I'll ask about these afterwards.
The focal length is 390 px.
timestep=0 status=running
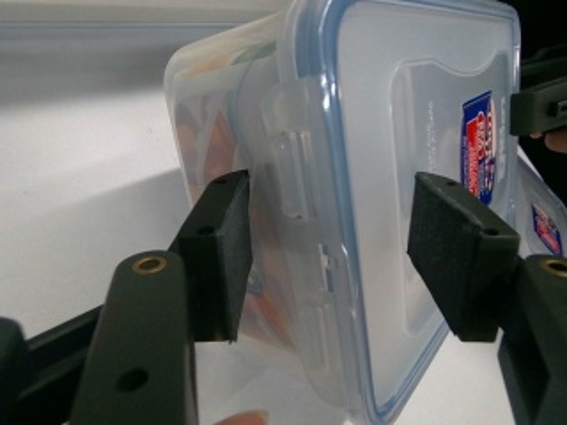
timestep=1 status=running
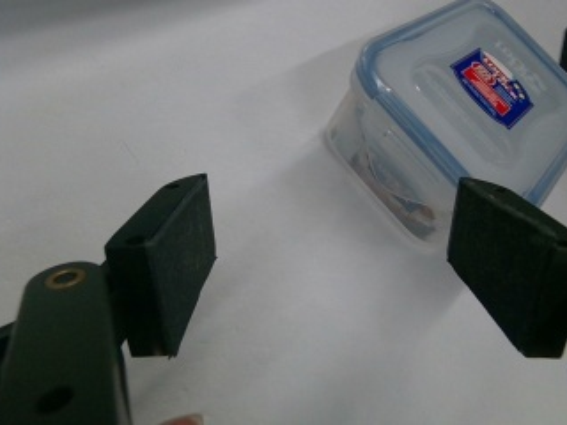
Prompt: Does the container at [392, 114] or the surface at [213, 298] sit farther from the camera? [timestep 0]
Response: The container at [392, 114].

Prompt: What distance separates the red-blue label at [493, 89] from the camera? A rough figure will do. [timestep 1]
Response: 0.16 m.

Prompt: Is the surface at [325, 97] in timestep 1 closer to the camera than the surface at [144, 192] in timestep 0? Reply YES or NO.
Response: NO.

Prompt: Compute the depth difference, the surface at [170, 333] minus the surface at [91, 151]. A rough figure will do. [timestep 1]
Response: -0.07 m.

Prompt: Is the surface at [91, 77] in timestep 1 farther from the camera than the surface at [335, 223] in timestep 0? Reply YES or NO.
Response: YES.

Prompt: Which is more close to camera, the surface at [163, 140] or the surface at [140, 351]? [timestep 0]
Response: The surface at [140, 351].

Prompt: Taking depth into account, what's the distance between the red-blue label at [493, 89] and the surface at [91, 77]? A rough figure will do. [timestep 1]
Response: 0.17 m.

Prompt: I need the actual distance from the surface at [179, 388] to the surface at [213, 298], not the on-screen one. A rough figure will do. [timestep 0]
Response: 0.03 m.

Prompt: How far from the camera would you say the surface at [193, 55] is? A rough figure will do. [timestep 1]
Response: 0.19 m.

